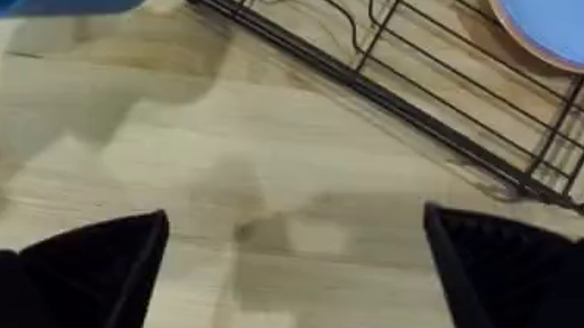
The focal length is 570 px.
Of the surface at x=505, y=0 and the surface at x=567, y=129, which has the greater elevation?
The surface at x=505, y=0.
